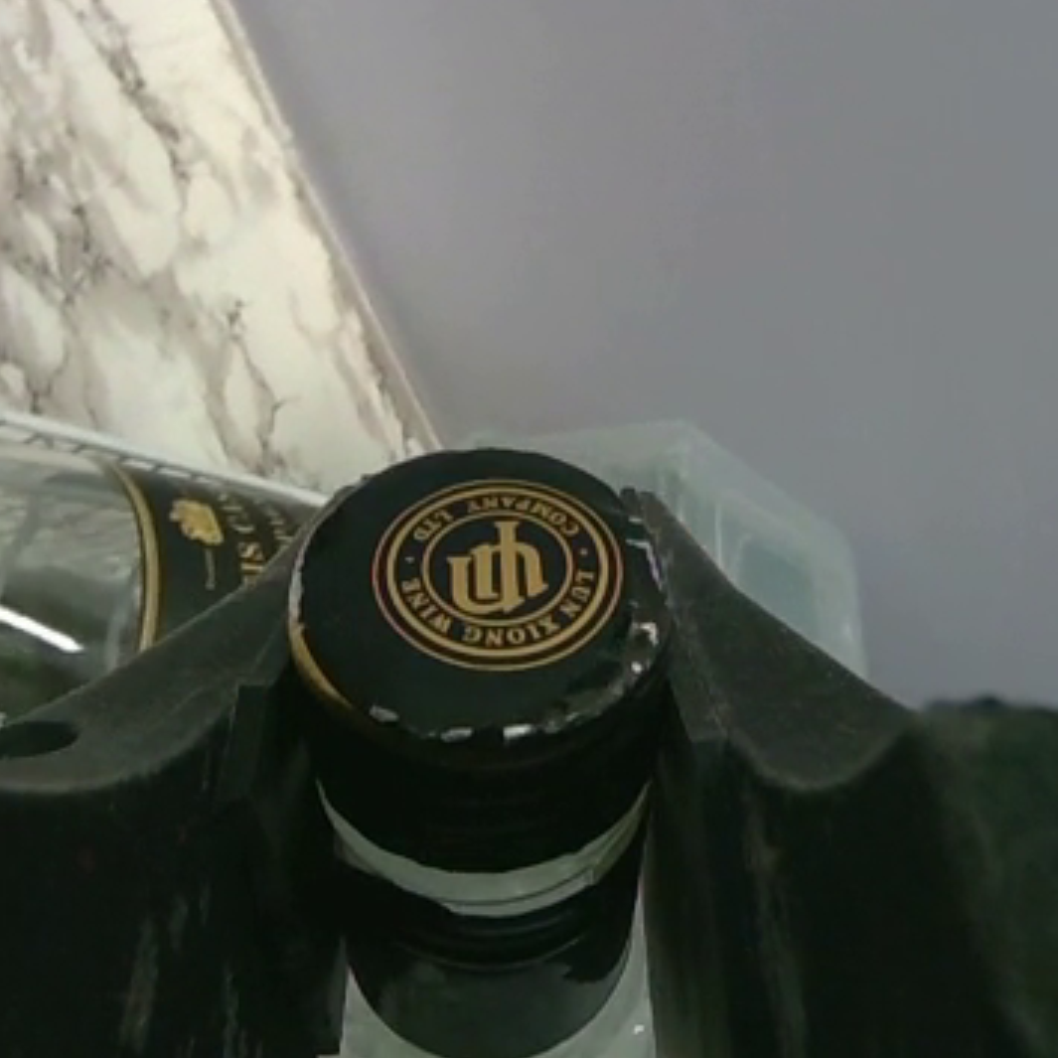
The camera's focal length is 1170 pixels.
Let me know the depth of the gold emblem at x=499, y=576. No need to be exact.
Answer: 9 cm
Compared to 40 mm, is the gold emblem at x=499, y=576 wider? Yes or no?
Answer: no
